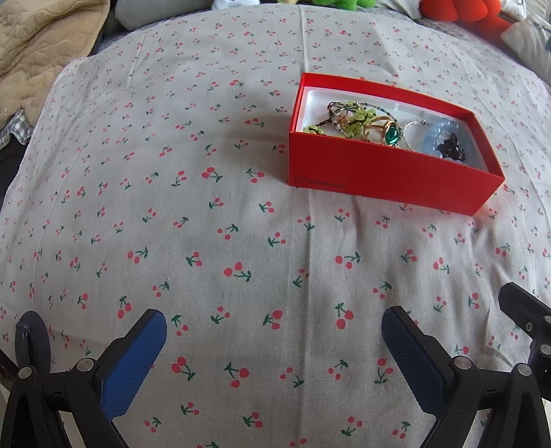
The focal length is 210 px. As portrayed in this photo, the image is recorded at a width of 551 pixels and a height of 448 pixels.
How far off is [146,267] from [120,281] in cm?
2.6

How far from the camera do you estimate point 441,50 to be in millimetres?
300

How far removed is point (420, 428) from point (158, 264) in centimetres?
21.5

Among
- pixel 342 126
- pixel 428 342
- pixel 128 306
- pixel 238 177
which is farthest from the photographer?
pixel 238 177

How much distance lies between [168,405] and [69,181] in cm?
27.1

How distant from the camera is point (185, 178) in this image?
0.20 metres

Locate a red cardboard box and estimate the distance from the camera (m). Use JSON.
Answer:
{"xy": [385, 173], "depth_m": 0.171}

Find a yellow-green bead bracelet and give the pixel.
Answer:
[358, 119]

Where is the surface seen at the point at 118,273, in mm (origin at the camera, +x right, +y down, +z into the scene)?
(-124, 33, 171)

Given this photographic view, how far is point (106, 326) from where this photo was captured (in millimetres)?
152

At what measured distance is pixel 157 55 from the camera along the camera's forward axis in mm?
329

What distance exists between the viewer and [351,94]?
202mm

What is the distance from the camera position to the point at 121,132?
0.838 feet

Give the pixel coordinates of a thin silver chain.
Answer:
(412, 125)

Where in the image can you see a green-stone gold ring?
(390, 135)

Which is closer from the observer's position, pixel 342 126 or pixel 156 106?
pixel 342 126

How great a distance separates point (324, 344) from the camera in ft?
0.47

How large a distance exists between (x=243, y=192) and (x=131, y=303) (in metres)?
0.12

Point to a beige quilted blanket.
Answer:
(38,48)

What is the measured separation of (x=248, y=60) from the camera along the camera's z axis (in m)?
0.30

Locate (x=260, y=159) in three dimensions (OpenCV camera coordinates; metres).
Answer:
(-0.014, -0.063, 0.214)

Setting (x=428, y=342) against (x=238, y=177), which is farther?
(x=238, y=177)
